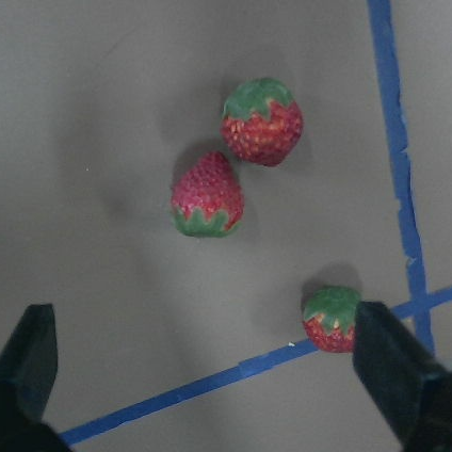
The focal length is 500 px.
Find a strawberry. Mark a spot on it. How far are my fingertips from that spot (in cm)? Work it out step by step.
Where the fingertips would meet: at (204, 315), depth: about 15.9 cm
Strawberry: at (260, 116), depth: about 18.6 cm
Forward = object depth - fingertip depth = 18.6 - 15.9 = 2.7 cm
Right of the fingertips: about 2.3 cm
Down from the fingertips: about -6.8 cm
Straight-line distance = sqrt(forward^2 + right^2 + down^2) = sqrt(2.7^2 + 2.3^2 + (-6.8)^2) = 7.7 cm
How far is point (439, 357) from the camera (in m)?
0.28
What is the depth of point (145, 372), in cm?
25.1
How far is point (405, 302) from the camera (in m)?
0.26
